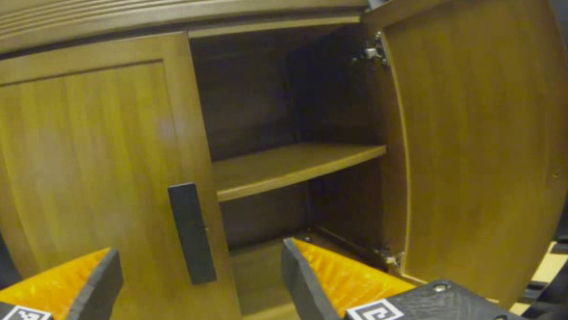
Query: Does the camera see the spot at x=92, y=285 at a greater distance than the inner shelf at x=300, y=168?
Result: no
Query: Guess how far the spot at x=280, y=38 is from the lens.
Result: It's about 480 millimeters away.
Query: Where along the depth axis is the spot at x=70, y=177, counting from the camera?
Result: Maybe 300 millimeters.
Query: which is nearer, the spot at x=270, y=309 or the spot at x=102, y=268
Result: The spot at x=102, y=268 is closer to the camera.
